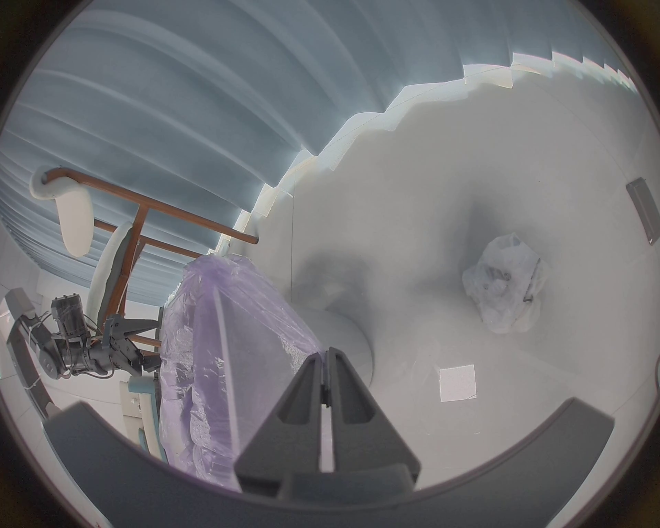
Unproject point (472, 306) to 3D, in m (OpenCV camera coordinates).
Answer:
(0.201, 0.058, 0.202)

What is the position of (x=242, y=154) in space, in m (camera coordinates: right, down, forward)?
(-0.262, -0.336, 0.455)

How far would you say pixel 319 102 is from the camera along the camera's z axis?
15.12 inches

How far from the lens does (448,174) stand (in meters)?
0.267

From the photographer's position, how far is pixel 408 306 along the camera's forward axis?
26.1cm

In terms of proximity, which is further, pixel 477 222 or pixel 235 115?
pixel 235 115

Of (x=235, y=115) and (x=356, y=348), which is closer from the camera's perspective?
(x=356, y=348)

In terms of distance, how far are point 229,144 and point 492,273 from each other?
65.4 cm

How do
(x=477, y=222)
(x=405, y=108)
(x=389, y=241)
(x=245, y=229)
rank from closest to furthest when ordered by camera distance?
(x=477, y=222) < (x=389, y=241) < (x=405, y=108) < (x=245, y=229)

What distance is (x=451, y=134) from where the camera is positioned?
0.904 ft

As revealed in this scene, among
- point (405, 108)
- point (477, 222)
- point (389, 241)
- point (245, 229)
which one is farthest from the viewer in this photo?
point (245, 229)

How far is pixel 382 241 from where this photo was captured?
320 millimetres

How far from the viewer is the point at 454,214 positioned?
24.8cm

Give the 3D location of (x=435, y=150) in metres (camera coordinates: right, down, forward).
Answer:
(0.221, -0.236, 0.294)

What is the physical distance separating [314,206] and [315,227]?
0.232 ft

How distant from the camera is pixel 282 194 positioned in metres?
0.612

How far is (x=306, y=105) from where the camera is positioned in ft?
1.222

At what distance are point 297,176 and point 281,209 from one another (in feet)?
0.441

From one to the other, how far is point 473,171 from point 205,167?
2.469 feet

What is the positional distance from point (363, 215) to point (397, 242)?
0.337 feet

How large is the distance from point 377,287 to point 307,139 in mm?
439

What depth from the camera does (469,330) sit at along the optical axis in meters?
0.196

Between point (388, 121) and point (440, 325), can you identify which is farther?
point (388, 121)
